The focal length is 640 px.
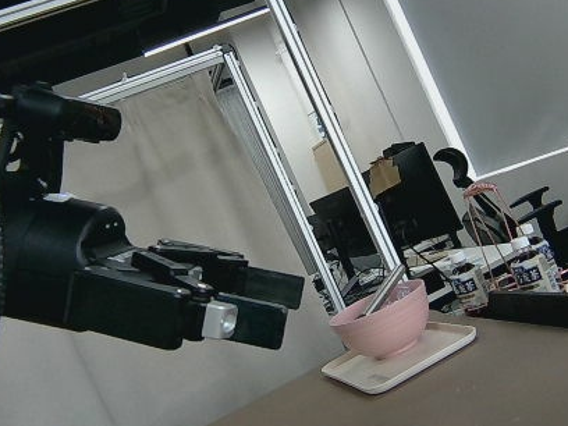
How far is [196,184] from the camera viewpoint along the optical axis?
198.1 cm

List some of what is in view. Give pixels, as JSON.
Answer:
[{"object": "bright window blind", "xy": [542, 22]}]

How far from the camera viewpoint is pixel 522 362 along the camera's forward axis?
33.86 inches

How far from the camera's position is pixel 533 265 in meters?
1.084

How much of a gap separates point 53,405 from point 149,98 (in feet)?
3.036

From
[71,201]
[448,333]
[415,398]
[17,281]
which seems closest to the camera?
[17,281]

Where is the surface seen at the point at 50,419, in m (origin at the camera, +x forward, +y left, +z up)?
(1.803, 0.633, -0.563)

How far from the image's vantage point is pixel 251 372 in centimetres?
192.0

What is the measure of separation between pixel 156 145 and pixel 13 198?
5.268 ft

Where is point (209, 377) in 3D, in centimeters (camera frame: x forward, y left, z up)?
(189.6, 21.5, -47.9)

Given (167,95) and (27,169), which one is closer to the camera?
(27,169)

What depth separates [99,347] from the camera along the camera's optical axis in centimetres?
185.7

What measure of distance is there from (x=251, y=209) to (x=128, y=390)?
2.059 ft

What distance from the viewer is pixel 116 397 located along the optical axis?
184.2 cm

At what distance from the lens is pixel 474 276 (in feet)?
4.011

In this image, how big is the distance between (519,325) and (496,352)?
0.098 m

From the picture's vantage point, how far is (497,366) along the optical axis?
34.91 inches

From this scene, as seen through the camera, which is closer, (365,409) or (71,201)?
(71,201)
